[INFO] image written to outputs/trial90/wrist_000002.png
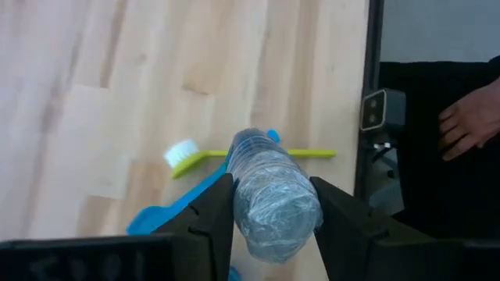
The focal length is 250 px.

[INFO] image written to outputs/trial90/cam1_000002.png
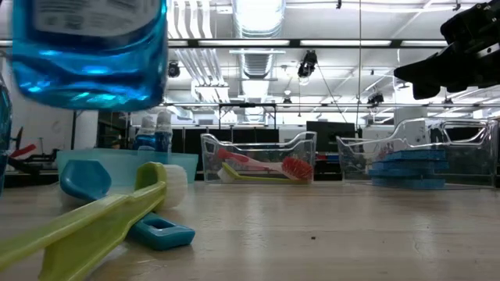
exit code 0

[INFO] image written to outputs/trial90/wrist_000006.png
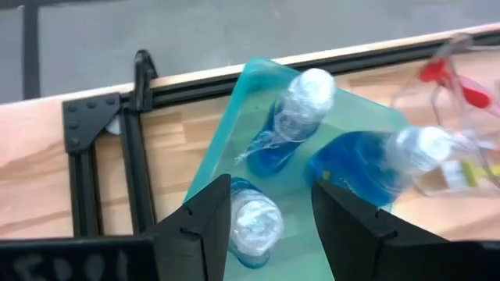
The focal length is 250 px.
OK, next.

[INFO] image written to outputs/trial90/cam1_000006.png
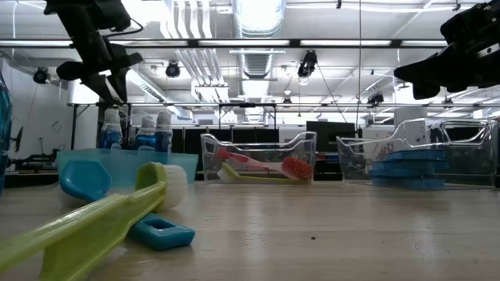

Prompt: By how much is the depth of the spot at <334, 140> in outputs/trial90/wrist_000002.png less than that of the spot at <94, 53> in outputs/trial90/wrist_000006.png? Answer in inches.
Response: 33.3

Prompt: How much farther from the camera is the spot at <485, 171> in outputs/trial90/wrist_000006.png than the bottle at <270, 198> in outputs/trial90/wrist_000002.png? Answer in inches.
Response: 9.8

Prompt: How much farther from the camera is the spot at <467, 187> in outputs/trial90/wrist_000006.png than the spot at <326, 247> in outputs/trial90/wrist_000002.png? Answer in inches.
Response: 9.7

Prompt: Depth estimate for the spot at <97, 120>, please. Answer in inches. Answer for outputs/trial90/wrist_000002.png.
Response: 12.8

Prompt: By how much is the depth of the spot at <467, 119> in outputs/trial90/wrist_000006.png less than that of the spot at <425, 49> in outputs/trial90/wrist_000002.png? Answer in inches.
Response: 32.1

